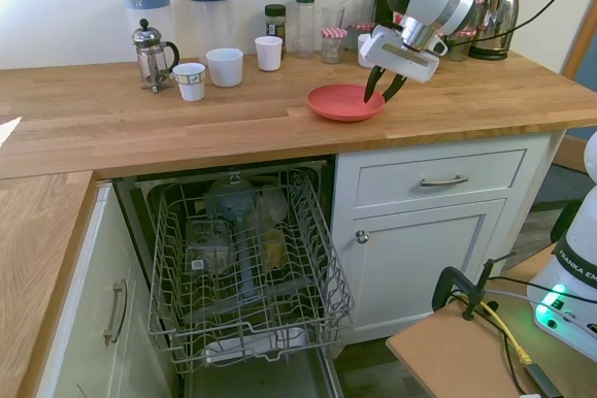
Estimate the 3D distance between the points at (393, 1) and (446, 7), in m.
0.102
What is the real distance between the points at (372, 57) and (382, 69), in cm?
4.9
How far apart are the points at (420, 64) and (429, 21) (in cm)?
17.4
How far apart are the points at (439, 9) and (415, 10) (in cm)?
4.6
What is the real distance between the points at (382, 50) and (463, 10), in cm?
19.3
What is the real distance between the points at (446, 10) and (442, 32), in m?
0.053
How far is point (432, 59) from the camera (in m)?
0.952
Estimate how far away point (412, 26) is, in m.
0.876
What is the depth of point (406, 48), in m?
0.911
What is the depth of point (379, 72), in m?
0.956
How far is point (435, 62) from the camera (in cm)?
95.7
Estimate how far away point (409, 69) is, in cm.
96.0
